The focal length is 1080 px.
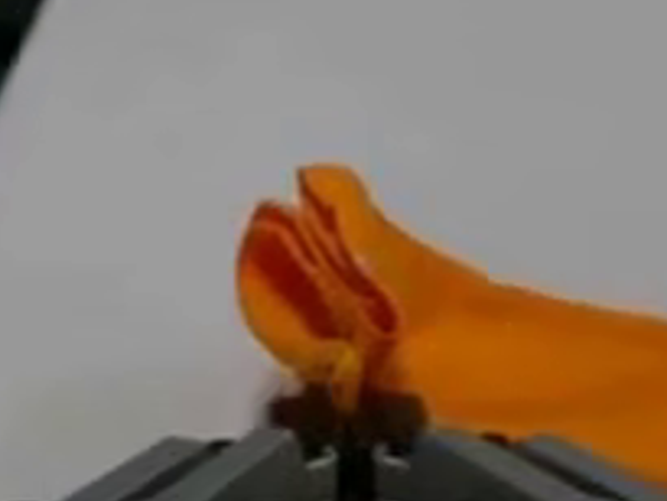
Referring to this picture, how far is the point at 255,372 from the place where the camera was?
1.060 feet

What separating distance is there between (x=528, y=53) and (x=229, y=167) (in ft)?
0.461

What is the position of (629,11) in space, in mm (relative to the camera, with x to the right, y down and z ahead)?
(130, -105, 472)

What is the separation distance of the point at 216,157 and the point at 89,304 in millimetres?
85

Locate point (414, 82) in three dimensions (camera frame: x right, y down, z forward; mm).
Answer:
(33, -69, 437)

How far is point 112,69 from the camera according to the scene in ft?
1.501

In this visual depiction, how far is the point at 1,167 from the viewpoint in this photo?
40.7 cm

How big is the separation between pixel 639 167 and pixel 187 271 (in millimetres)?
166

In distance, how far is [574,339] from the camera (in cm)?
29.7

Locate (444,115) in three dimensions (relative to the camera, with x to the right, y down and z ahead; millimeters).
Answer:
(43, -53, 420)

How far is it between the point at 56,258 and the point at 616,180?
0.197 metres

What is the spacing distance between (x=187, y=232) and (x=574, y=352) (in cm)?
14.3

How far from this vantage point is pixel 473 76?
440 millimetres

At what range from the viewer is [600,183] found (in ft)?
1.255

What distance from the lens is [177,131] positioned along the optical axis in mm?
419

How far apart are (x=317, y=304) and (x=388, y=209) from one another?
11.1 cm

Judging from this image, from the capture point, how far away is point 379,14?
0.480 metres

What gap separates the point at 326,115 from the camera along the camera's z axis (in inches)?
16.61
